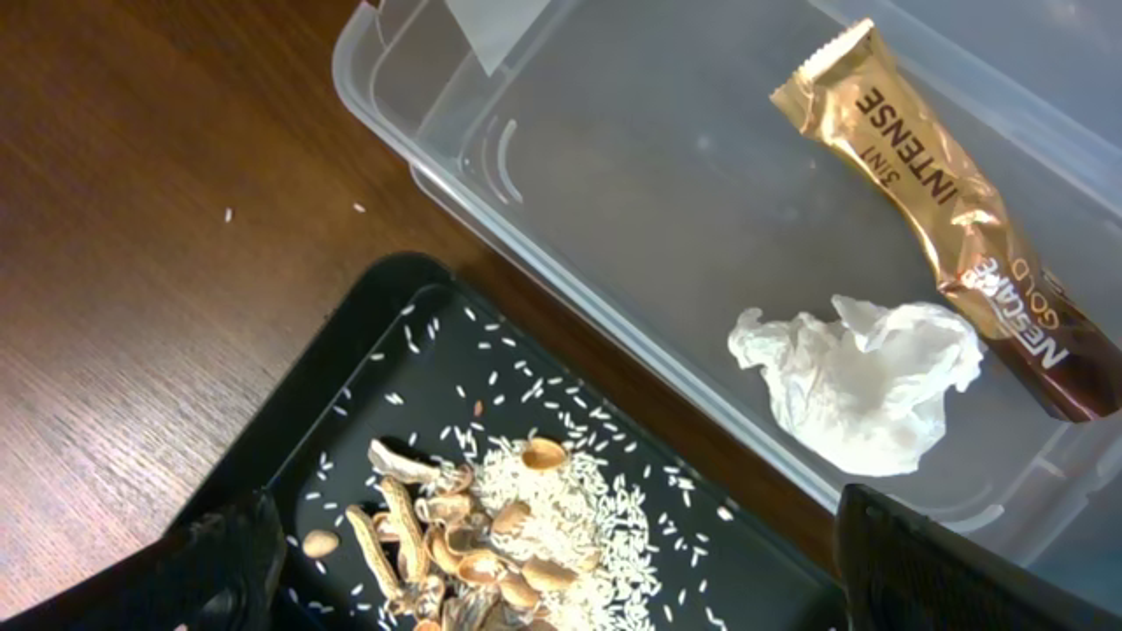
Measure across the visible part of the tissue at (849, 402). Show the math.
Real span ≈ 6.4 cm
Endpoints: (844, 470), (859, 301)
Span in pixels = √((859 − 844)² + (470 − 301)²) = 170 px
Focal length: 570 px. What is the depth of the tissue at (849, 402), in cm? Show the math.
Distance = focal length × real span ÷ span in pixels = 570 × 6.4 ÷ 170 = 21.5 cm
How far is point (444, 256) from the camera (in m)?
0.278
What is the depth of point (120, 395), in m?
0.291
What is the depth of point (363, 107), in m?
0.176
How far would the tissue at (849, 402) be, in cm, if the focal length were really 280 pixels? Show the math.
Distance = focal length × real span ÷ span in pixels = 280 × 6.4 ÷ 170 = 10.5 cm
